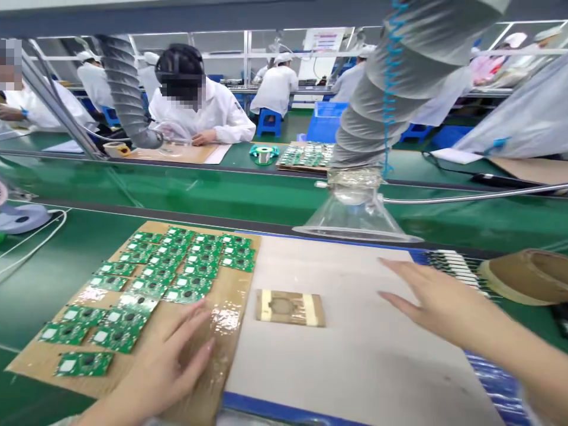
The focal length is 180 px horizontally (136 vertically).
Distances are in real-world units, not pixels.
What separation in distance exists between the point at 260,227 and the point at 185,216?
0.197 meters

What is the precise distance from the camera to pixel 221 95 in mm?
830

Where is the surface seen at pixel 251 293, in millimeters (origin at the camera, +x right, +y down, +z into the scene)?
(-61, 196, 336)

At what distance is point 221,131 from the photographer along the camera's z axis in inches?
34.20

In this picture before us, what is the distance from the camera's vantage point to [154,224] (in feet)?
1.333

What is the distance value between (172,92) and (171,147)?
297 millimetres

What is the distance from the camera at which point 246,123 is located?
3.165ft

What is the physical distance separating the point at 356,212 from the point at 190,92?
3.161ft

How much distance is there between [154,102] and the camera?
2.678ft

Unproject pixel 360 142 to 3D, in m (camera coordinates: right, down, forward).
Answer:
(0.101, -0.129, 0.283)

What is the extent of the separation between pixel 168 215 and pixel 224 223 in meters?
0.148

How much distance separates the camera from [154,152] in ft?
2.412

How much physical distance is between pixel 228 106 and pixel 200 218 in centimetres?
82.8

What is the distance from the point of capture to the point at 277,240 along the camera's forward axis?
1.484 ft

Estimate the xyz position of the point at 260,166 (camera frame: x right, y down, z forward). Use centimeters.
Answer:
(-10.5, -26.8, 79.8)

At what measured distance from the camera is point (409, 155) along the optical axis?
1.028 metres

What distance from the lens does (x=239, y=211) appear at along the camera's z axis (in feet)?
2.632
